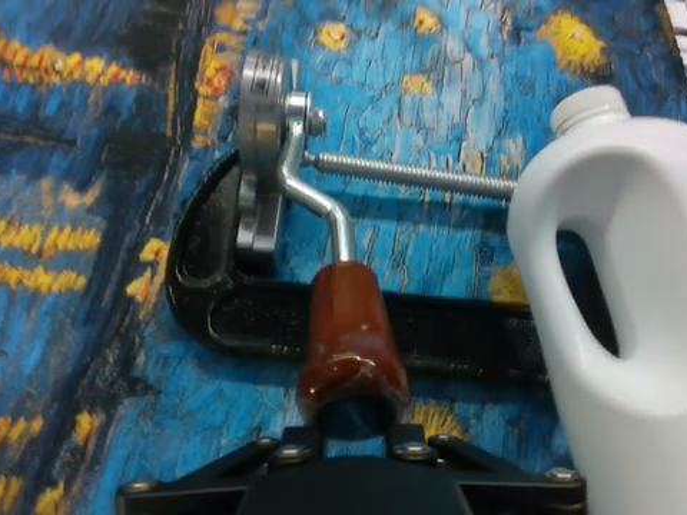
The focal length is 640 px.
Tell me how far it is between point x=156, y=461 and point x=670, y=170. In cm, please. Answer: 30.5 cm
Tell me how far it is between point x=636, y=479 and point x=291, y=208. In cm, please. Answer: 25.3 cm
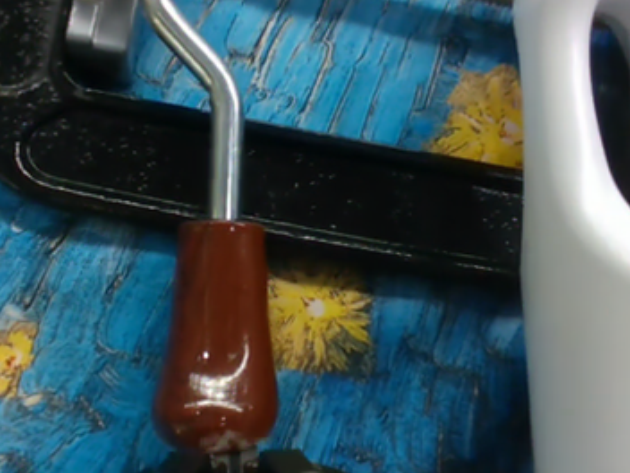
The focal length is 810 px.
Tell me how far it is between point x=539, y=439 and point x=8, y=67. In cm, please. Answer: 22.7 cm
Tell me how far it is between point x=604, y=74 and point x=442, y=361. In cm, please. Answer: 13.4 cm
